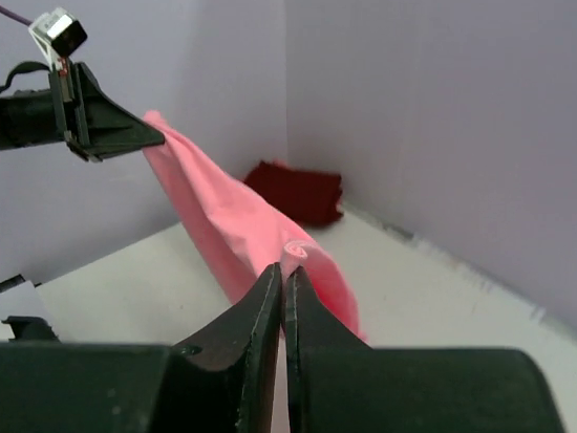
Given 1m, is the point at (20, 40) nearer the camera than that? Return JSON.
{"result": true}
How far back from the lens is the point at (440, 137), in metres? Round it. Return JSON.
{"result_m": 0.85}
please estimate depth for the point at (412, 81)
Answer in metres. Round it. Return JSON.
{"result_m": 0.84}
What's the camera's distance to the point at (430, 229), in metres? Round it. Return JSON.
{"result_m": 0.96}
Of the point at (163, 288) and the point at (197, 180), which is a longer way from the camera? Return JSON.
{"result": "point at (163, 288)"}
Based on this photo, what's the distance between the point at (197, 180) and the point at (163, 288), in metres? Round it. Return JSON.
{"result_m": 0.48}
